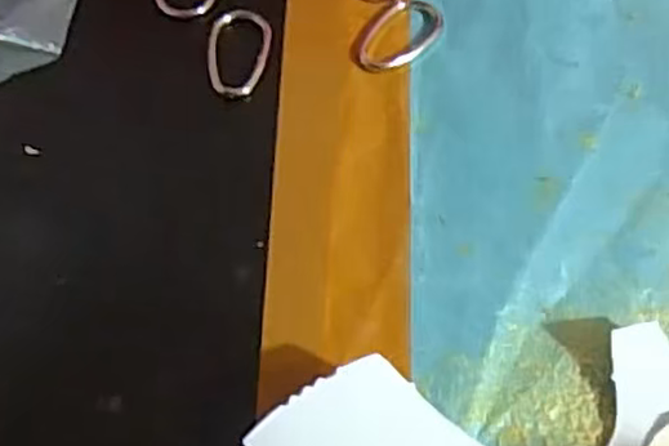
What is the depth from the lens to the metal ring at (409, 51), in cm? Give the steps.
Opposite edges: (362, 70), (430, 3)
Actual size across the line of sight ≈ 3.2 cm
Size in the image = sqrt((430 - 362)^2 + (70 - 3)^2) = 95 px
Focal length ≈ 850 px
Depth = focal length * actual size / size in the image = 850 * 3.2 / 95 = 28.6 cm
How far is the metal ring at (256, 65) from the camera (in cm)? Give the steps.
Opposite edges: (239, 8), (239, 100)
Actual size across the line of sight ≈ 3.0 cm
Size in the image = 100 - 8 = 92 px
Depth = focal length * actual size / size in the image = 850 * 3.0 / 92 = 27.7 cm
